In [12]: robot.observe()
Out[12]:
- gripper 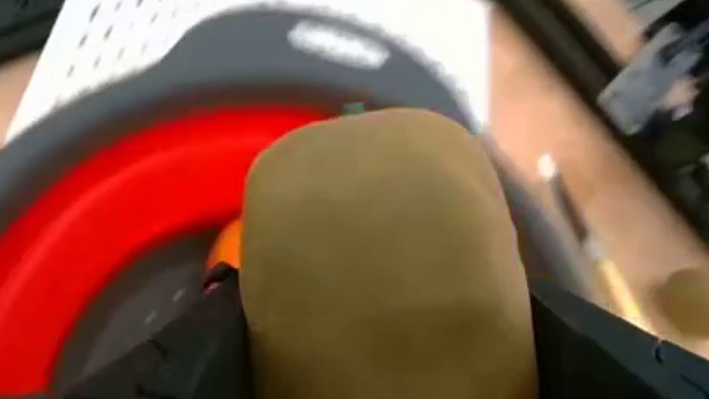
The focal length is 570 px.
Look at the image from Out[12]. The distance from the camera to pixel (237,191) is 7.7 inches.
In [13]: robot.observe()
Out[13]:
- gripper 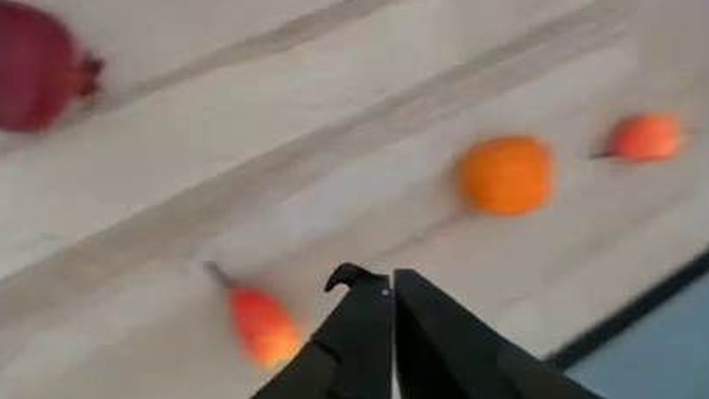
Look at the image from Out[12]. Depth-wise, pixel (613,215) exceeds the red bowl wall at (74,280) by 14.5 inches.
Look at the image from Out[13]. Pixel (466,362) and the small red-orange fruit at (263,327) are 7.1 inches apart.
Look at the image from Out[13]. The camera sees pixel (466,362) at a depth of 2.7 inches.
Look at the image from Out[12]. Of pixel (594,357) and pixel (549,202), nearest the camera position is pixel (594,357).
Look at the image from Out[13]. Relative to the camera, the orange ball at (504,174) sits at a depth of 10.7 inches.
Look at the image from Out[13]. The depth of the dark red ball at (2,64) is 6.4 inches.
